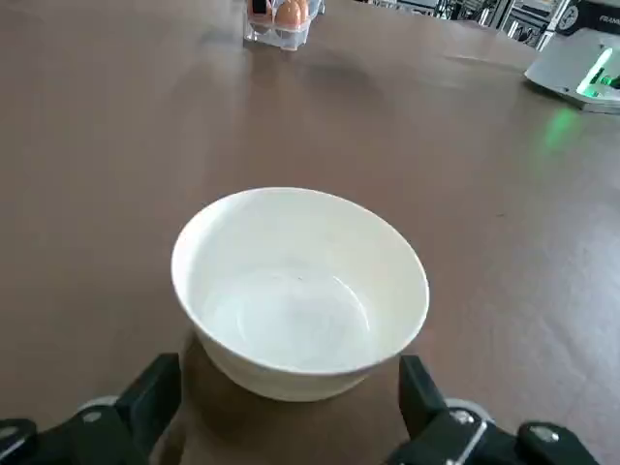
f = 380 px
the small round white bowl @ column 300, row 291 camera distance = 8.3 in
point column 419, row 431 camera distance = 4.3 in
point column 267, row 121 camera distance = 15.8 in
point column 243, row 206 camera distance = 7.8 in
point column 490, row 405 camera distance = 7.5 in
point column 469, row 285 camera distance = 10.1 in
